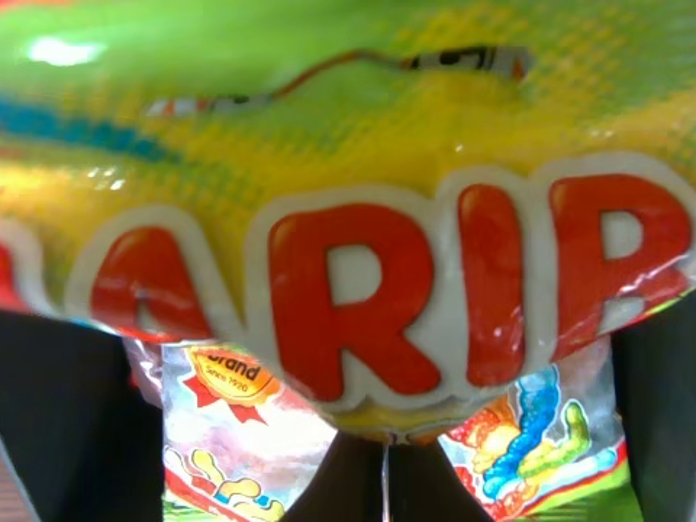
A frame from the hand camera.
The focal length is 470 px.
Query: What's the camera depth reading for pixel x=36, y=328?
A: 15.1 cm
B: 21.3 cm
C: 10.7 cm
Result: A
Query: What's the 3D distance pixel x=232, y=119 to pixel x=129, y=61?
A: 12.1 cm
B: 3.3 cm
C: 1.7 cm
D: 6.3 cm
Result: C
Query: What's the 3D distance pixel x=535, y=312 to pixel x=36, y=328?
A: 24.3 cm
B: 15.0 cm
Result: B
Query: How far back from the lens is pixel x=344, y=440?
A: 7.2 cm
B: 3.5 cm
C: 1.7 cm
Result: A
